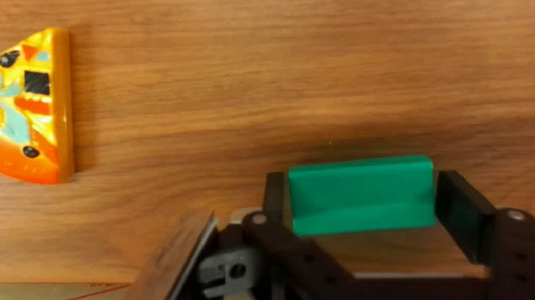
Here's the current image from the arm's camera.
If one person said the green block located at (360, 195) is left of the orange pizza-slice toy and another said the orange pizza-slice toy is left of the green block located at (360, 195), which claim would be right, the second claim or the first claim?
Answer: the second claim
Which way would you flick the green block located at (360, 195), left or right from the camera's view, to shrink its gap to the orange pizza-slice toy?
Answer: left
